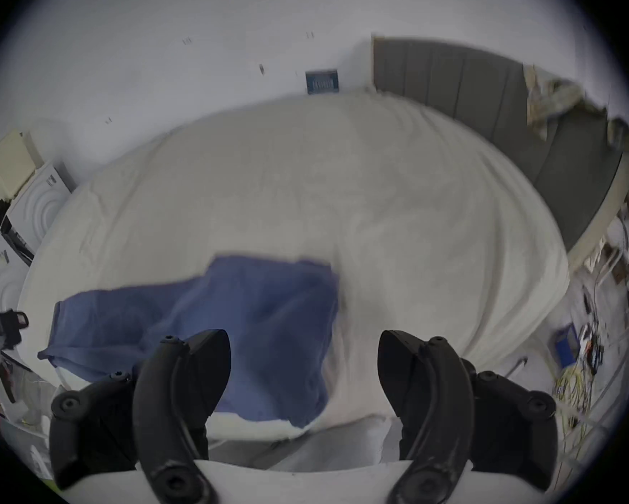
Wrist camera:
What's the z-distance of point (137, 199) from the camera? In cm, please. around 38.8 centimetres
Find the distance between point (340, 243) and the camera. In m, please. around 0.288 metres
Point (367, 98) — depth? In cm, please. around 70.9 centimetres
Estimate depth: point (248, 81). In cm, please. around 76.9 centimetres
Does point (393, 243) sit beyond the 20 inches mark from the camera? no
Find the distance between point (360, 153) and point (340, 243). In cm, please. around 24.9 centimetres
